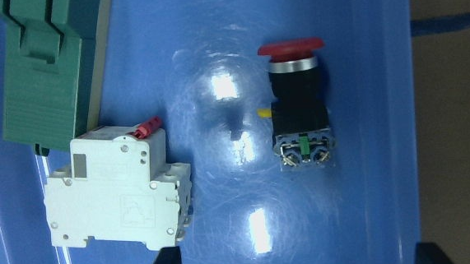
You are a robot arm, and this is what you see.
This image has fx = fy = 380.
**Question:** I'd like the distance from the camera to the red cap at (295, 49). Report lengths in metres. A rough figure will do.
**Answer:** Looks like 0.21m.

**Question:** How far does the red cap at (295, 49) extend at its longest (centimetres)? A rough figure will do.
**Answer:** close to 4cm

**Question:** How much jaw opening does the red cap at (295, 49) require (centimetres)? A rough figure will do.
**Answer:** Around 1cm, I'd say.

